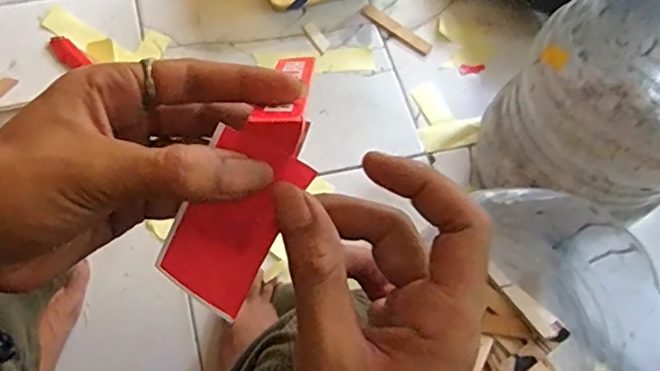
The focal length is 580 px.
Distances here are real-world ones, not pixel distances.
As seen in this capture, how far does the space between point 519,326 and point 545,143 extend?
0.218 m

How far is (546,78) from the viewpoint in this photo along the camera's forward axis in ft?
2.252

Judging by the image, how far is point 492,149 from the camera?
2.750 feet

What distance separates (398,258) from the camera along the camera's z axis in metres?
0.250

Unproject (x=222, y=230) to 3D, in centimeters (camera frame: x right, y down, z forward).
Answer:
(-4.6, 1.9, 24.3)

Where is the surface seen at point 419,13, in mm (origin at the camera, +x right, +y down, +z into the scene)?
(148, -297, 1008)

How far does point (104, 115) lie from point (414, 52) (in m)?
0.813

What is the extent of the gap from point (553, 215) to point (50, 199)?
56.5cm

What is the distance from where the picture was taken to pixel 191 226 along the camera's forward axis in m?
0.244

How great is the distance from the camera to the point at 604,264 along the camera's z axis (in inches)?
26.23

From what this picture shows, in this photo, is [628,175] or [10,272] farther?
[628,175]

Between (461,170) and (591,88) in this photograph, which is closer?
(591,88)

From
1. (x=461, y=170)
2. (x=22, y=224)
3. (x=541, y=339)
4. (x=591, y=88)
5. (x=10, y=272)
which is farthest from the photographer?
(x=461, y=170)

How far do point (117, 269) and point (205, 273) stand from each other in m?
0.566

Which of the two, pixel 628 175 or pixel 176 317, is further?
pixel 176 317

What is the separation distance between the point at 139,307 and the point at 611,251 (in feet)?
1.819

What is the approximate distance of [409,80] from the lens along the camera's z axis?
96.3 centimetres

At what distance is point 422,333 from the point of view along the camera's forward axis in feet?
0.721

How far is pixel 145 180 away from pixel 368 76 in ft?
2.562

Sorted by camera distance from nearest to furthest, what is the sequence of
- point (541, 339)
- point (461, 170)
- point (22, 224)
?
point (22, 224)
point (541, 339)
point (461, 170)

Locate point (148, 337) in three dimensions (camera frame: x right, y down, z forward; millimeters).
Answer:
(-239, 197, 752)

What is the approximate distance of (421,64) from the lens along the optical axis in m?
0.976

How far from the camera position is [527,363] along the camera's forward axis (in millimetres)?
720
